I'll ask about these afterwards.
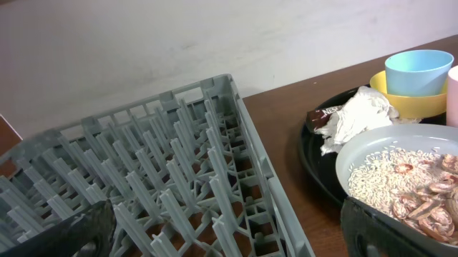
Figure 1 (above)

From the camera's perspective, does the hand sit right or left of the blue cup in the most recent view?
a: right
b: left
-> b
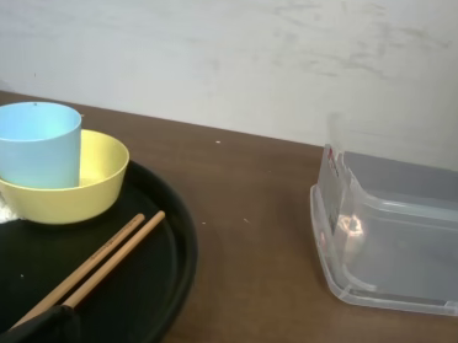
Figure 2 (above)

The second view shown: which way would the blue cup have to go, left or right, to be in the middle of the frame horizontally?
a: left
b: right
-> b
